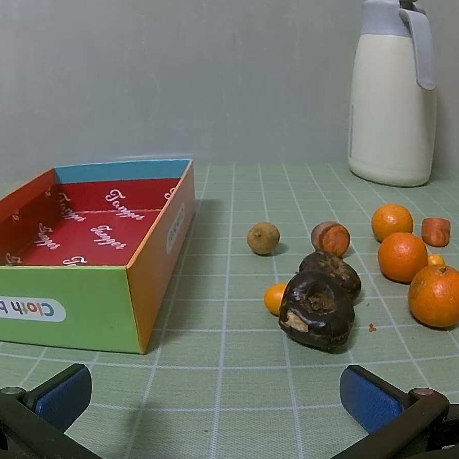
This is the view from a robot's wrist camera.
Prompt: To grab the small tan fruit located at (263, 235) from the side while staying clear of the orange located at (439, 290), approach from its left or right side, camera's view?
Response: left

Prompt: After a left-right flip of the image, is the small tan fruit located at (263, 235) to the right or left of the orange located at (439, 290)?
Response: right

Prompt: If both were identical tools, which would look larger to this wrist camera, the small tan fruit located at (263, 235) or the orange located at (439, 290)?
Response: the orange

